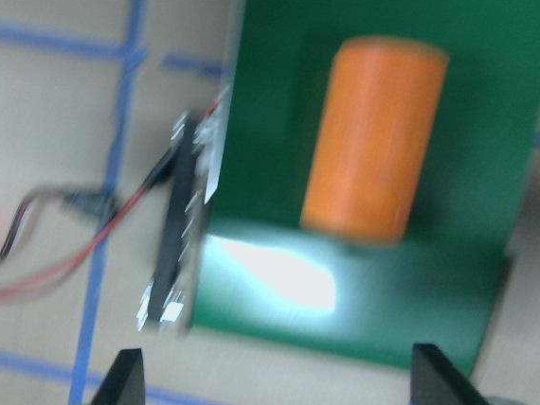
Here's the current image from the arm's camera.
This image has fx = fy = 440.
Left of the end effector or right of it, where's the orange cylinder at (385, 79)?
right
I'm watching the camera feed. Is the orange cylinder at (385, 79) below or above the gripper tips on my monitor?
above
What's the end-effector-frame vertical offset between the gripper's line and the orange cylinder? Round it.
4in up
